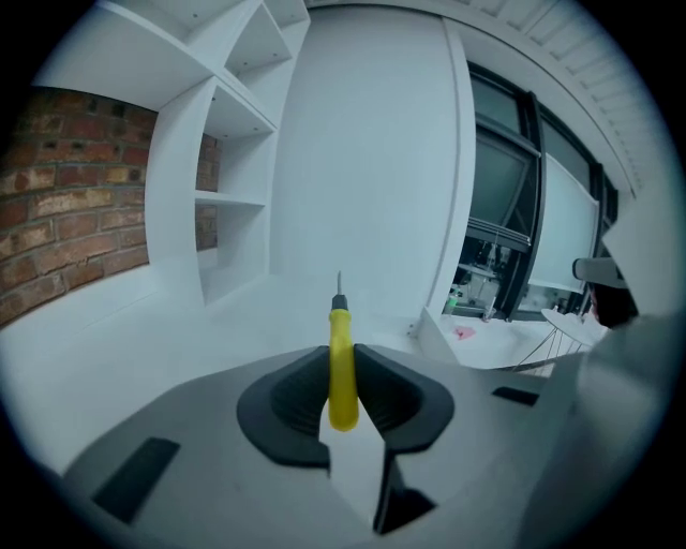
From where the picture was taken, the point at 341,255 is about 31.5 inches away.
Between the point at 310,222 and the point at 215,291, the greater distance from the camera belongs to the point at 310,222.
Seen from the camera, the point at 291,209 lies at a depth of 30.1 inches.
